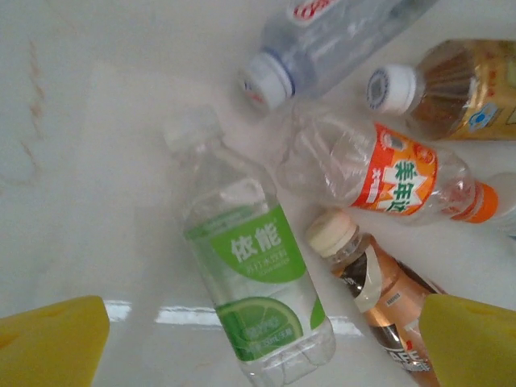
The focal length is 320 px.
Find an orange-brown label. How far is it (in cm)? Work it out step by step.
Pixel: (400, 179)
Opposite edges: (388, 211), (409, 138)
Apparent size = √((409 − 388)² + (211 − 138)²) = 76 px
Actual size ≈ 4.4 cm
Distance = focal length × actual size / apparent size = 320 × 4.4 / 76 = 18.5 cm
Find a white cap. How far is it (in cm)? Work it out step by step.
Pixel: (264, 80)
Opposite edges: (250, 61), (281, 103)
Apparent size = √((281 − 250)² + (103 − 61)²) = 52 px
Actual size ≈ 2.9 cm
Distance = focal length × actual size / apparent size = 320 × 2.9 / 52 = 17.8 cm
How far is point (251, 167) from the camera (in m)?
0.180
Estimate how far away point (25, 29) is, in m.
0.186
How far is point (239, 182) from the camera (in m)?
0.169
